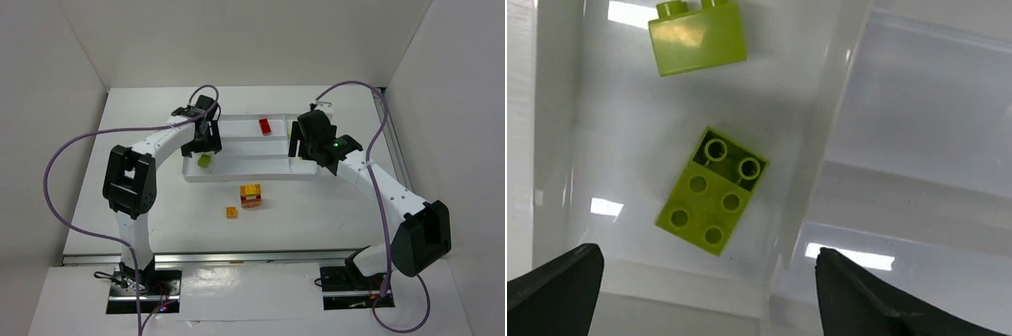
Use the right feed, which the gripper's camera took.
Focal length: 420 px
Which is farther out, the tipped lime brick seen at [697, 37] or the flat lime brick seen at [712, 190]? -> The flat lime brick.
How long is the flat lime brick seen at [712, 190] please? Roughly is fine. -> 5 centimeters.
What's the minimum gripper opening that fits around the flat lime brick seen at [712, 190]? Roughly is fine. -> 3 centimeters.
